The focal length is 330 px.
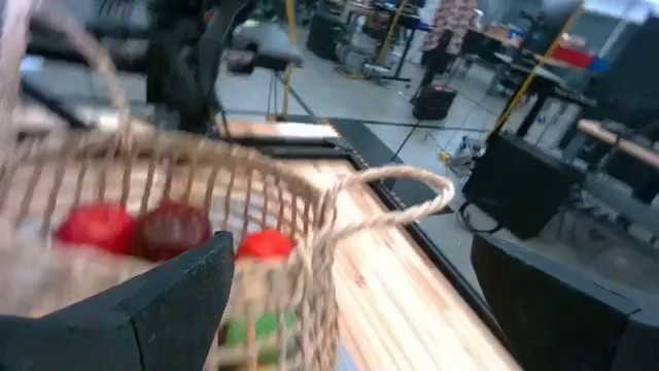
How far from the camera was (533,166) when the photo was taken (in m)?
2.28

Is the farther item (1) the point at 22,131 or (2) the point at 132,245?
(1) the point at 22,131

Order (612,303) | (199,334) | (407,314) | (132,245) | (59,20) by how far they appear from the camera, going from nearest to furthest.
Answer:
1. (612,303)
2. (199,334)
3. (59,20)
4. (132,245)
5. (407,314)

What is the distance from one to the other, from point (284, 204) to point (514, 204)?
2439 millimetres

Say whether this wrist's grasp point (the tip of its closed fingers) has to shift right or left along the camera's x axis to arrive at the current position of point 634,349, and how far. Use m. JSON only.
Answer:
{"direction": "right", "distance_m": 0.042}

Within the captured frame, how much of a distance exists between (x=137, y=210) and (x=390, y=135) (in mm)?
3196

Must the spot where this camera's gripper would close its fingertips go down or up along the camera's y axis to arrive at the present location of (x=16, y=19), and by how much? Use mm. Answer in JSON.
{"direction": "up", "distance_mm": 128}

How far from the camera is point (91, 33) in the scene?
857mm

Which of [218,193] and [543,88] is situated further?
[543,88]

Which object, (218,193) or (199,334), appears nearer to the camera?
(199,334)

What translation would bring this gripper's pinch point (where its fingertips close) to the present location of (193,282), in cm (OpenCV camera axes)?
(-4.3, 0.4, -3.1)

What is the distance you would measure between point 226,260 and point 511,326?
8.0 centimetres

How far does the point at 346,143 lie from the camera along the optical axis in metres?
0.88

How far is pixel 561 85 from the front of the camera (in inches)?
107.21

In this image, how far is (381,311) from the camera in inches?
19.00

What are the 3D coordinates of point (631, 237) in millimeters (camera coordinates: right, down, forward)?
(2194, 356, 2387)

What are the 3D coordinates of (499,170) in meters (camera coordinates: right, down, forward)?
(1.267, -0.131, 2.455)

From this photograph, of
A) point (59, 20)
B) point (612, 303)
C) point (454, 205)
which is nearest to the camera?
point (612, 303)

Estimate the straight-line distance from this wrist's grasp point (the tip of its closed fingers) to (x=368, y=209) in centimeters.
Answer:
59.0

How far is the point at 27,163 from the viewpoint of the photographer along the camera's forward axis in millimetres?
286

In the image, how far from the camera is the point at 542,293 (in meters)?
0.08

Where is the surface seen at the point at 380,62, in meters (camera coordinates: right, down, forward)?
(0.758, -1.840, 4.862)

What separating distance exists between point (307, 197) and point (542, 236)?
2.60 metres

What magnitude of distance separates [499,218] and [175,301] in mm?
2762

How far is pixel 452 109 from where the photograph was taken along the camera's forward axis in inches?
178.24

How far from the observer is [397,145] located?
322.6 centimetres

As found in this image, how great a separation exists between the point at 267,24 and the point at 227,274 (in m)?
1.28
